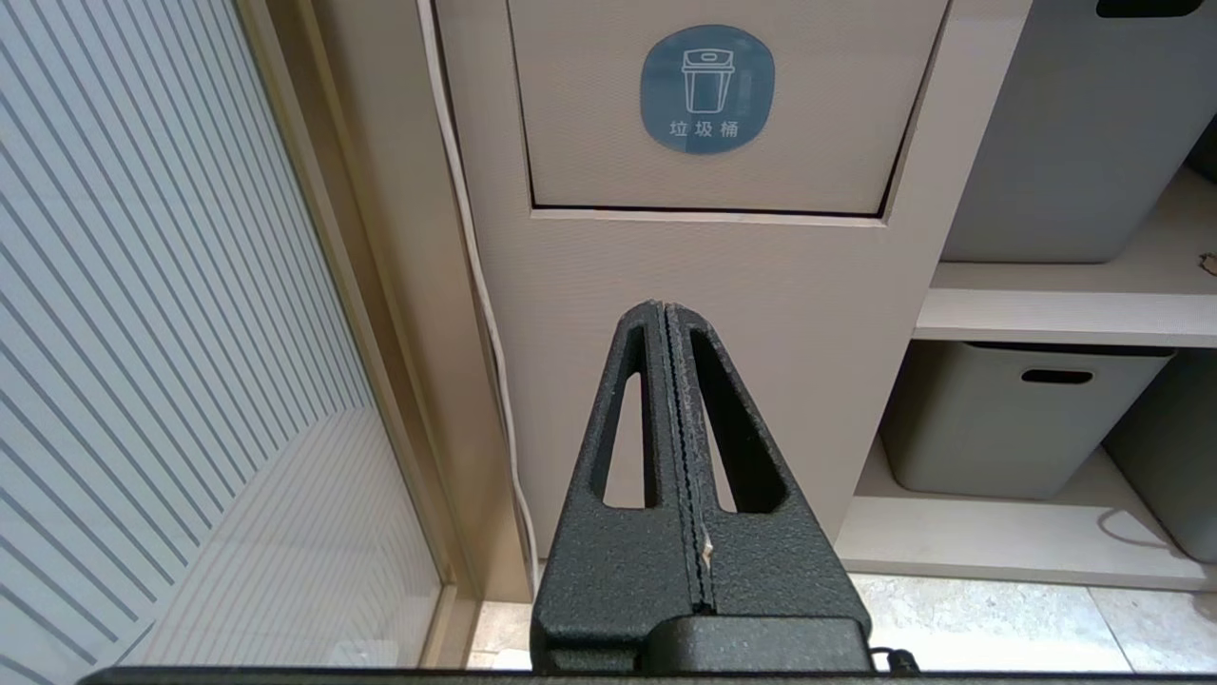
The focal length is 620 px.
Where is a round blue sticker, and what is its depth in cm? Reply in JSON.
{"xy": [707, 68], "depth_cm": 45.7}
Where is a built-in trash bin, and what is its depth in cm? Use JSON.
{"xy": [1003, 410], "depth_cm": 79.9}
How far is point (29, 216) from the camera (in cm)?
23.7
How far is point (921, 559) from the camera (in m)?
0.863
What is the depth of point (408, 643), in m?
0.676
